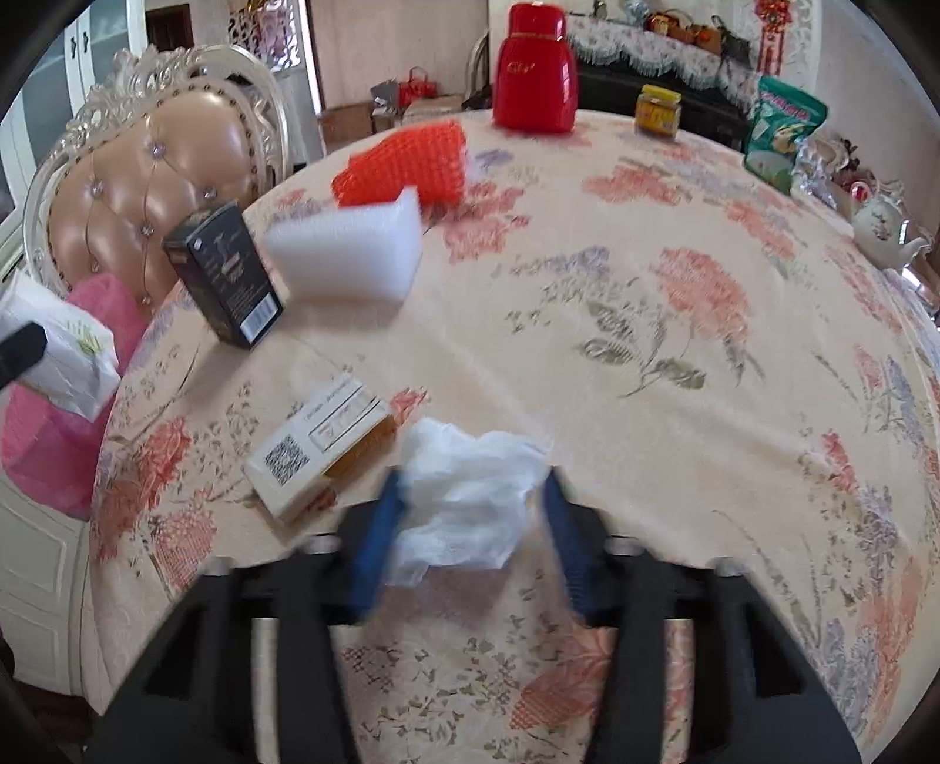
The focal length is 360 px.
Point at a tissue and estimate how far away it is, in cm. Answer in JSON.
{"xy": [465, 486], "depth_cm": 10.6}
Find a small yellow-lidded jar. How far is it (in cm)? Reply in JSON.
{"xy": [657, 104], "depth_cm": 45.6}
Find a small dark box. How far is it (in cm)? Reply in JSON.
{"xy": [210, 248], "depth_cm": 14.0}
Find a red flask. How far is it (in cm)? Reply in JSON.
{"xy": [540, 80], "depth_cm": 38.4}
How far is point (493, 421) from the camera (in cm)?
16.2
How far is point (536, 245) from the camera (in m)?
0.250
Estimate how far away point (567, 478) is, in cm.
14.4
